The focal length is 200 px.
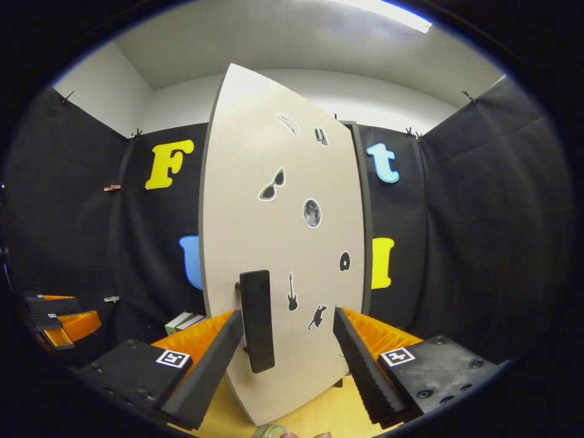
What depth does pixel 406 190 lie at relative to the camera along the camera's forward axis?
0.977m

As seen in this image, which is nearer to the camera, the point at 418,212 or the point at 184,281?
the point at 184,281

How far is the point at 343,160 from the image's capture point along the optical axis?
38.9cm

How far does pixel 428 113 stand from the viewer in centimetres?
119.0

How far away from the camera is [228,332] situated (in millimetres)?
110

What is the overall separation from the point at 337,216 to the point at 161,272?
81.9cm

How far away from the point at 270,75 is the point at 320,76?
433 millimetres

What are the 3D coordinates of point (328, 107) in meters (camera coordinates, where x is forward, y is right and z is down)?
(1.063, 0.245, -0.823)

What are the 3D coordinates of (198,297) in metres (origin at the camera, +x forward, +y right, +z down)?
(0.759, -0.431, 0.408)

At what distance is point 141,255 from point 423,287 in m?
1.527

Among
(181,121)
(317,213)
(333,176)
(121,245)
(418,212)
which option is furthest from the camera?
(418,212)

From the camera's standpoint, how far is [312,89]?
109.7 cm

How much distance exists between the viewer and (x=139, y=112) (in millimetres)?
717

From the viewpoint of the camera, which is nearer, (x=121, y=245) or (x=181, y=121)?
(x=121, y=245)

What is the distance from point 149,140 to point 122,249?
64.1 cm

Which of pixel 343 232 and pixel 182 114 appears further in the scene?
pixel 182 114

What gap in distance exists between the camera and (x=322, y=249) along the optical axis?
297mm

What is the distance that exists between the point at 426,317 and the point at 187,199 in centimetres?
148.3

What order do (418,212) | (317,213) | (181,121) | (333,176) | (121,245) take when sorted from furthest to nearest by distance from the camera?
(418,212) > (181,121) > (121,245) > (333,176) > (317,213)

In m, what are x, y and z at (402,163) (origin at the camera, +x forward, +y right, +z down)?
(0.995, 0.663, -0.376)

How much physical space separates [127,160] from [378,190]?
52.93 inches

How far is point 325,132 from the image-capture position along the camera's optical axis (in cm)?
35.2

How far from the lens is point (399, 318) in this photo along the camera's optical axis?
89.6 centimetres
